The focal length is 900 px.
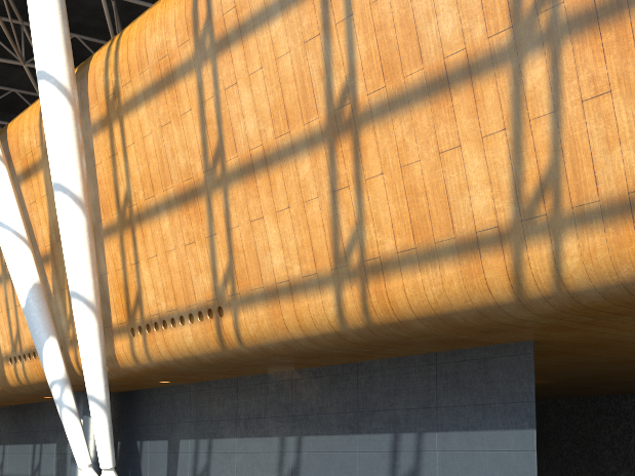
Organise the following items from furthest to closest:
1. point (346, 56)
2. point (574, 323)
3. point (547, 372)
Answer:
point (547, 372), point (346, 56), point (574, 323)

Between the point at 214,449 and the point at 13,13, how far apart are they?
78.8 feet

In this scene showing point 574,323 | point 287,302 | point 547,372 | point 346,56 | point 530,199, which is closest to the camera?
point 530,199

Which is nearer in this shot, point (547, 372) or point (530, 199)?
point (530, 199)

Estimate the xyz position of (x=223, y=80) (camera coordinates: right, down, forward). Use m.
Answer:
(-1.20, -1.99, 12.02)

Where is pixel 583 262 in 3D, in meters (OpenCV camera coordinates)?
(2.36, 0.21, 8.01)

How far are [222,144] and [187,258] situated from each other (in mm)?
1914

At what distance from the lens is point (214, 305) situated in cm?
1274

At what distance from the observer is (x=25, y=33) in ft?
119

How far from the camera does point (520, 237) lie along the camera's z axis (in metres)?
8.51

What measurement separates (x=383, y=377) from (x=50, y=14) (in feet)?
24.6

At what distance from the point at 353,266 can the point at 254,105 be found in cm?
255

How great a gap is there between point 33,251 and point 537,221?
37.0ft

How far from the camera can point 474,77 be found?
8.80m

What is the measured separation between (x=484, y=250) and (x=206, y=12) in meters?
5.40

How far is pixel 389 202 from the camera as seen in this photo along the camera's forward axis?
9.84m

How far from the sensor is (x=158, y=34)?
1315 cm

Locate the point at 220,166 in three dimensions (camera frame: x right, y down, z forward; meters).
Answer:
(-1.29, -0.93, 12.28)

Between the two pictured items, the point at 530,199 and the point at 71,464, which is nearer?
the point at 530,199

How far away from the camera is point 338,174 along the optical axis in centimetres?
1045

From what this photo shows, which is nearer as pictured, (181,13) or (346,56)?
(346,56)

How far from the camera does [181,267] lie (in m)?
13.3

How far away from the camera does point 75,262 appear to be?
48.4 ft
